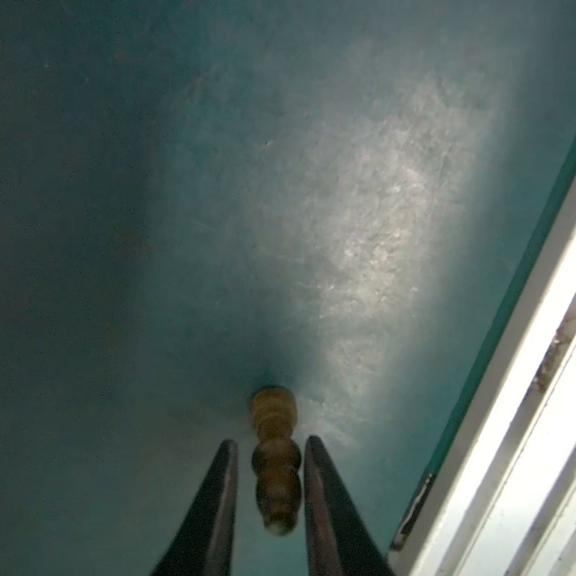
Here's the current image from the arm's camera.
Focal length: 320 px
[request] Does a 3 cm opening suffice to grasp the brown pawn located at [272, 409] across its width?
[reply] yes
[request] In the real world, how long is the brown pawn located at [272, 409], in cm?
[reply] 4.2 cm.
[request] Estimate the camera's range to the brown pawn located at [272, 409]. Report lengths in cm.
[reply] Looks like 10.6 cm.
